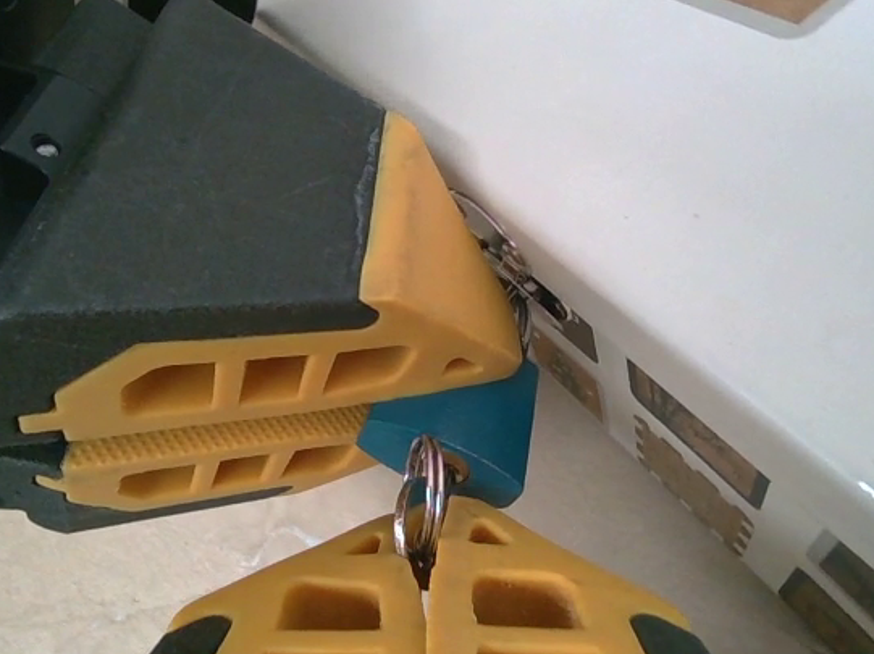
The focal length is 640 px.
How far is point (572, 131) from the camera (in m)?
0.104
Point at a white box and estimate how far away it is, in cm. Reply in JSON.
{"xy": [819, 205], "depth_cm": 8.5}
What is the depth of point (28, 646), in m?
0.198
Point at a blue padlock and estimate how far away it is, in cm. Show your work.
Location: (472, 420)
Endpoints: (370, 411), (530, 436)
Apparent size = sqrt((530 - 370)^2 + (436 - 411)^2) = 162 px
Physical size: about 2.5 cm
Depth = focal length * physical size / apparent size = 640 * 2.5 / 162 = 9.9 cm
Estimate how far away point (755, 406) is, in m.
0.077
